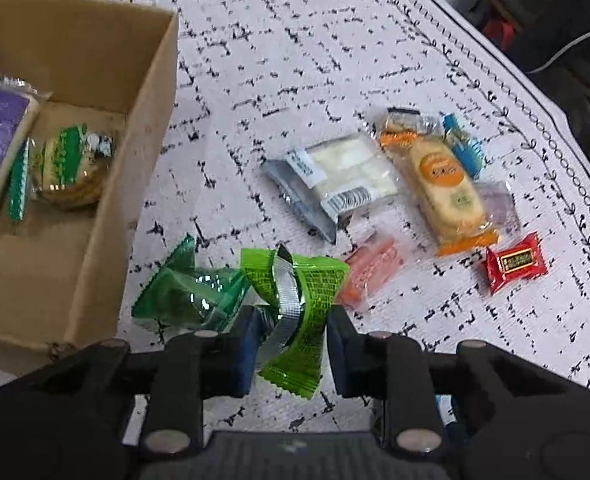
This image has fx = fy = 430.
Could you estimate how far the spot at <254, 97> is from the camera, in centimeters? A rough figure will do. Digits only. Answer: 32
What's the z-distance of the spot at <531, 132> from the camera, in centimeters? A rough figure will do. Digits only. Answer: 35
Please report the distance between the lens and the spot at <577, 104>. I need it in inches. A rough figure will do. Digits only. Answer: 26
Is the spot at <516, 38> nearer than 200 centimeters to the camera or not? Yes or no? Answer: Yes
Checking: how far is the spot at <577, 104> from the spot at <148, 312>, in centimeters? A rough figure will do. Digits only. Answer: 81
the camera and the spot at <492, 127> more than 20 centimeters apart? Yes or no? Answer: Yes
